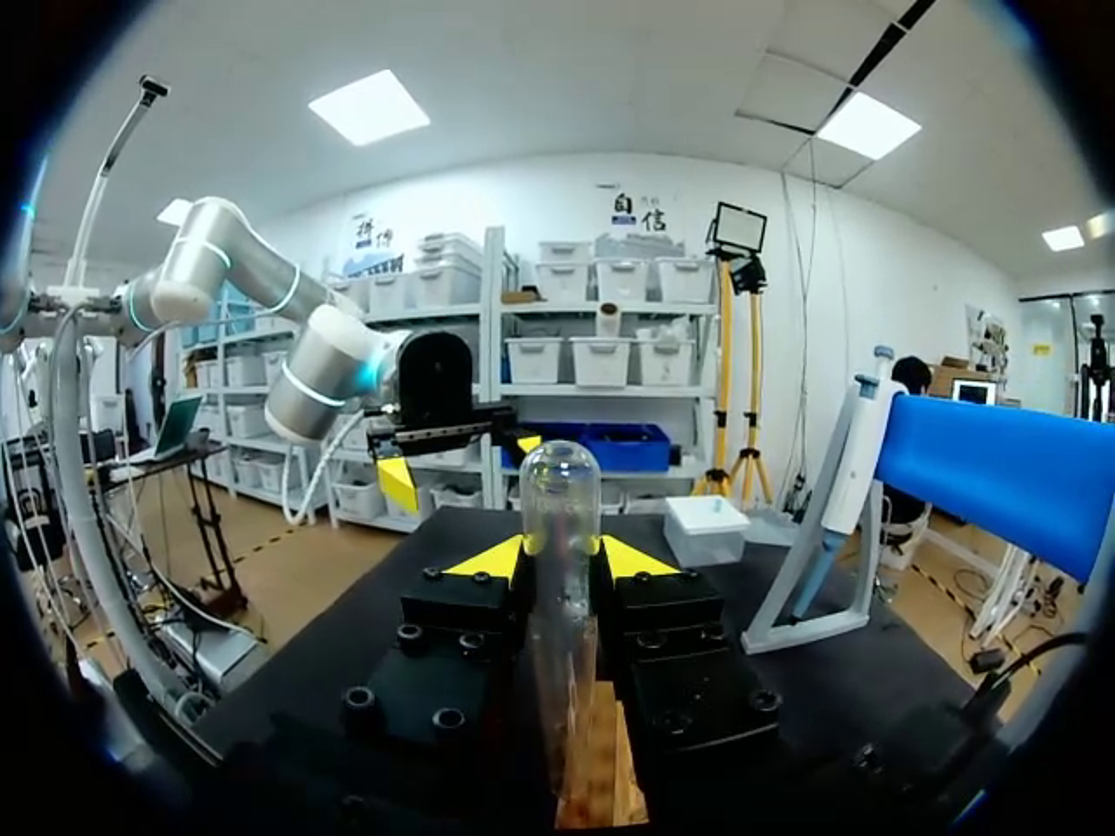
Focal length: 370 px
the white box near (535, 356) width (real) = 241 mm
